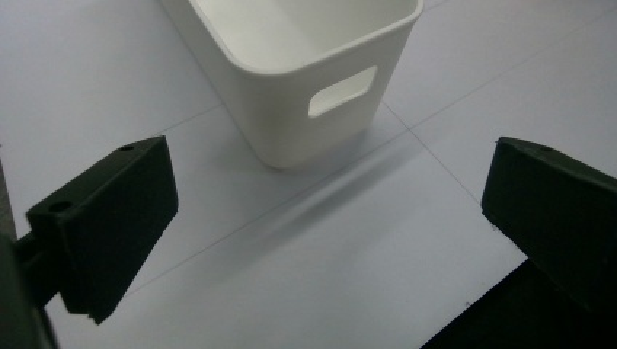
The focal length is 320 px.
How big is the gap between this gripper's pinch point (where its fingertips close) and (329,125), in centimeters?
7.8

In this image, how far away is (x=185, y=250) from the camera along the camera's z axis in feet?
0.604

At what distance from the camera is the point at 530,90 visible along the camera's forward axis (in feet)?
0.802

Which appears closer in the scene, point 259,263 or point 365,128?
point 259,263

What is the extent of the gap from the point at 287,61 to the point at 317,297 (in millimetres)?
178

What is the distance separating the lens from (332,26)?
27.3cm

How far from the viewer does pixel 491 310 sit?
17.2cm

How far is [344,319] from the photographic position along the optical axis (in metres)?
0.169

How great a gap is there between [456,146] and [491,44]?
0.115 meters

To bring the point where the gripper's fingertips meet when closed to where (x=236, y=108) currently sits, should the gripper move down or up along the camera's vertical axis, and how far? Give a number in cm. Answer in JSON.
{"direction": "up", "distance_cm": 3.5}

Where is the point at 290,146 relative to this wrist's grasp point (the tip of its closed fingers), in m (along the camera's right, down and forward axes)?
(-0.015, -0.012, 0.071)

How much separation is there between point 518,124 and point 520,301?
12.6 centimetres

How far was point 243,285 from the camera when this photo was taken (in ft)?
0.576

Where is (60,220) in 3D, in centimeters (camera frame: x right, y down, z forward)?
(-4.2, 0.8, 5.4)

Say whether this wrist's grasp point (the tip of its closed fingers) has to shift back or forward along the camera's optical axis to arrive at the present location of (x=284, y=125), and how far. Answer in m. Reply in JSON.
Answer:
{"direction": "forward", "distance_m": 0.049}

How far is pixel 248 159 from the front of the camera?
21.3cm

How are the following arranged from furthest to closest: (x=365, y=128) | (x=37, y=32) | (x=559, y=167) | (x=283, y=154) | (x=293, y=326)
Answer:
1. (x=37, y=32)
2. (x=365, y=128)
3. (x=283, y=154)
4. (x=293, y=326)
5. (x=559, y=167)

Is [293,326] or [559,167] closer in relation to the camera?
[559,167]

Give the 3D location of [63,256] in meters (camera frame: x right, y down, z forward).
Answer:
(-0.044, 0.015, 0.056)

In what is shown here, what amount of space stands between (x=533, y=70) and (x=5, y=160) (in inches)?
15.52

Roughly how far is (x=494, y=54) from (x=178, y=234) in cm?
28.0

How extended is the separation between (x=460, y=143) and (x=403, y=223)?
7.6 cm

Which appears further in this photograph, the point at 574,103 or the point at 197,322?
the point at 574,103

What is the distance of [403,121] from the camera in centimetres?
22.9

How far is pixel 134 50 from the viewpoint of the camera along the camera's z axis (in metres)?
0.258

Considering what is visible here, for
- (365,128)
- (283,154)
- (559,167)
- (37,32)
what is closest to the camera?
(559,167)

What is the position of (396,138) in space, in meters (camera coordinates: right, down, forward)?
(0.062, -0.025, 0.222)
